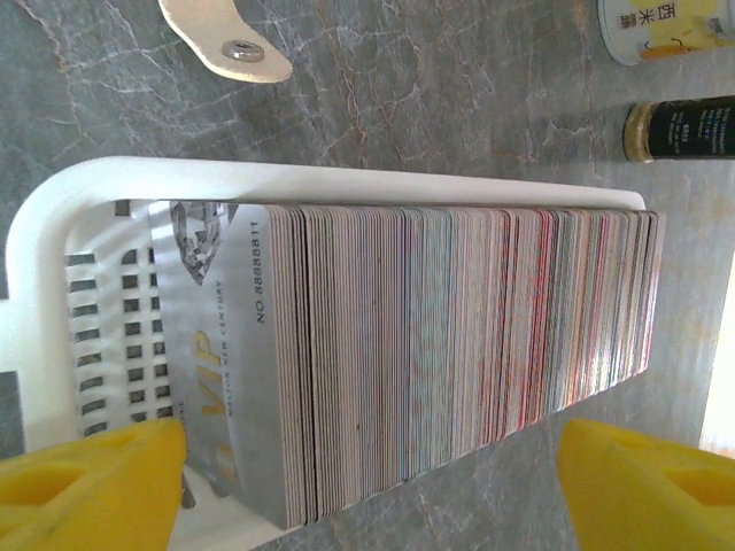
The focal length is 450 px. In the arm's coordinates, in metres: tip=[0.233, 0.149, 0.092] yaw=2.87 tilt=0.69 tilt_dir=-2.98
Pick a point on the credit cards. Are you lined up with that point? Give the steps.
Credit cards: at (459, 344)
Spot straight below the gripper: (317, 399)
Gap right in the image ≈ 0.051 m
Gap up in the image ≈ 0.003 m
Image right, in the arm's axes = (cos(yaw), sin(yaw)) = (cos(2.87), sin(2.87)) = (-0.963, 0.268)
Image up, in the arm's axes = (-sin(yaw), cos(yaw)) = (-0.268, -0.963)
Move = gap right · image right + gap up · image up = 0.051 · (-0.963, 0.268) + 0.003 · (-0.268, -0.963) = (-0.050, 0.011) m
Target = tip + move = (0.233, 0.149) + (-0.050, 0.011) = (0.183, 0.160) m
Distance to move = √((-0.050)² + 0.011²) = 0.051 m
Lined up (within 0.02 m)? 0.051 ≥ 0.02, so no
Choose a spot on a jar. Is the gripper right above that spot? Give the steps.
Jar: at (666, 29)
Spot straight below the gripper: (317, 399)
Gap right in the image ≈ 0.229 m
Gap up in the image ≈ 0.135 m
Image right, in the arm's axes = (cos(yaw), sin(yaw)) = (cos(2.87), sin(2.87)) = (-0.963, 0.268)
Image up, in the arm's axes = (-sin(yaw), cos(yaw)) = (-0.268, -0.963)
Move = gap right · image right + gap up · image up = 0.229 · (-0.963, 0.268) + 0.135 · (-0.268, -0.963) = (-0.257, -0.069) m
Target = tip + move = (0.233, 0.149) + (-0.257, -0.069) = (-0.024, 0.080) m
Distance to move = √((-0.257)² + (-0.069)²) = 0.266 m
Lined up (within 0.02 m)? 0.266 ≥ 0.02, so no
